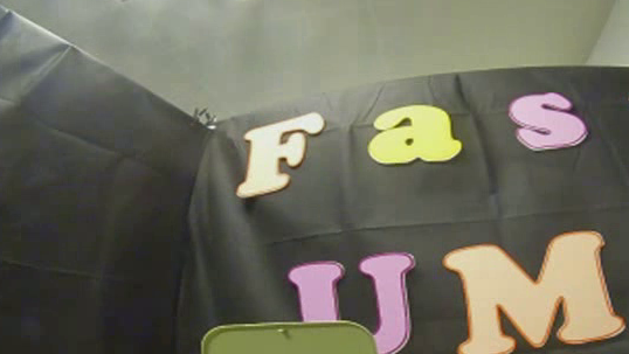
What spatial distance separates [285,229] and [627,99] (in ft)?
3.368

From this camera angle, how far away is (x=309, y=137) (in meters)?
1.125

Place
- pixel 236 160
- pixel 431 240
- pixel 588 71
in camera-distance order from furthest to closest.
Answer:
pixel 236 160
pixel 588 71
pixel 431 240

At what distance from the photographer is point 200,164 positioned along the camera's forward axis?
1266 millimetres

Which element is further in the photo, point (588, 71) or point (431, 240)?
point (588, 71)

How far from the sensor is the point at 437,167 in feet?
2.844

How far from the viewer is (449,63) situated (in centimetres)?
228.2

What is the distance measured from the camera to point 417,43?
221.6 centimetres

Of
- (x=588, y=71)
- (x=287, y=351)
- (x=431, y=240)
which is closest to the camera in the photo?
(x=287, y=351)

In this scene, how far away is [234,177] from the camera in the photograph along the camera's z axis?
3.783 ft

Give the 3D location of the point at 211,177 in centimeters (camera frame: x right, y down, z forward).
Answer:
(-34.2, -1.1, 119.4)

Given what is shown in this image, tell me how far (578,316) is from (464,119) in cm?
63.4

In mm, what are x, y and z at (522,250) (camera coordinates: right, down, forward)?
(419, 156, 647)

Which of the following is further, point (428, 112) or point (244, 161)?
point (244, 161)

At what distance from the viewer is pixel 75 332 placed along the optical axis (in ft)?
1.953

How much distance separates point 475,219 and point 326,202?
370 mm

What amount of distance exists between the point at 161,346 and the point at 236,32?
1880 millimetres

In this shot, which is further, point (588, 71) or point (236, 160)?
point (236, 160)

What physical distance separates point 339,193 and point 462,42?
5.975ft

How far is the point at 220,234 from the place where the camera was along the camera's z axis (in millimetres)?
1036

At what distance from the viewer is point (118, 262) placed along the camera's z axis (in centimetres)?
78.9

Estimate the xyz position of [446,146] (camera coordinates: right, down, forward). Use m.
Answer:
(0.331, -0.098, 0.905)

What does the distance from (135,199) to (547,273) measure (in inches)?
39.85
